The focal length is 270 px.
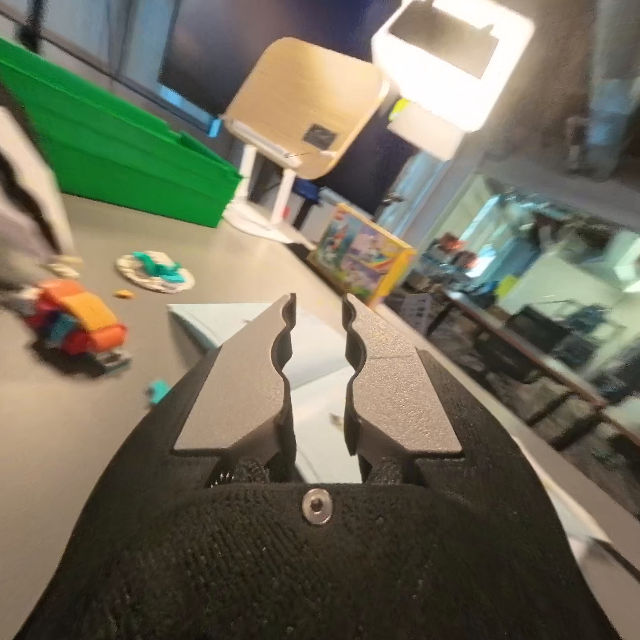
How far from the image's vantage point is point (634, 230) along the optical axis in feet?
11.058

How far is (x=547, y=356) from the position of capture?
215.9cm

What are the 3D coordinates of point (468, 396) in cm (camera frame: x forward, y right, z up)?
(7.7, 4.2, -2.2)

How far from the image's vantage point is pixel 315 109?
0.536 meters

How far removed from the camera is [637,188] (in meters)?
3.379

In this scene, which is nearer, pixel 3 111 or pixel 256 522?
pixel 256 522

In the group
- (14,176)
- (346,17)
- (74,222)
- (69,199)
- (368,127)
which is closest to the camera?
(14,176)

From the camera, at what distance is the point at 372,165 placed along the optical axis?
5.879 ft

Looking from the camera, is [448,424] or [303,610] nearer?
[303,610]

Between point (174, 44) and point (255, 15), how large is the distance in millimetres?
381

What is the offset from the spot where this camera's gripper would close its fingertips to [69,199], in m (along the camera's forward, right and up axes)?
(0.152, -0.284, 0.123)

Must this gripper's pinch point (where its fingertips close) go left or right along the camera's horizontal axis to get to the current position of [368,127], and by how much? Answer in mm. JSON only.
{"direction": "right", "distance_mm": 323}

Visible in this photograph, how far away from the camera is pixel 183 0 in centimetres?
103.0

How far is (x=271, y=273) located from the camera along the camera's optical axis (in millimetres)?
440

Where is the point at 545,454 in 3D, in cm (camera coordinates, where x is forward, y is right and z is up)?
(40.5, 34.0, -20.3)

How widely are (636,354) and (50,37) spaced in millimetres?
3990

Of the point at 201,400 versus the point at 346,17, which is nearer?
the point at 201,400

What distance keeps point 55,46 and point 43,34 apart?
0.065 meters

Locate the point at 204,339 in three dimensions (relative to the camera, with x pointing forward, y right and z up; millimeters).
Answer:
(213, -92, -16)

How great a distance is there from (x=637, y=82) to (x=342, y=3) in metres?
2.528

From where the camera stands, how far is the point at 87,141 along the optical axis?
0.289m

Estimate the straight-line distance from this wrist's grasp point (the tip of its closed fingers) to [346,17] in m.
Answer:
1.923

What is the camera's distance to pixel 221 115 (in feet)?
4.297

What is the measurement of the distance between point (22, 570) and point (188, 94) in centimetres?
163.6

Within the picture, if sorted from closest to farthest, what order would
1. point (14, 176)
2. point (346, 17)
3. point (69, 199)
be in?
point (14, 176), point (69, 199), point (346, 17)

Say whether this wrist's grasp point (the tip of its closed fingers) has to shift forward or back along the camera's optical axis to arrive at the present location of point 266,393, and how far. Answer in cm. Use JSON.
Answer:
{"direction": "back", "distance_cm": 7.5}

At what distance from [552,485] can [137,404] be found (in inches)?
17.54
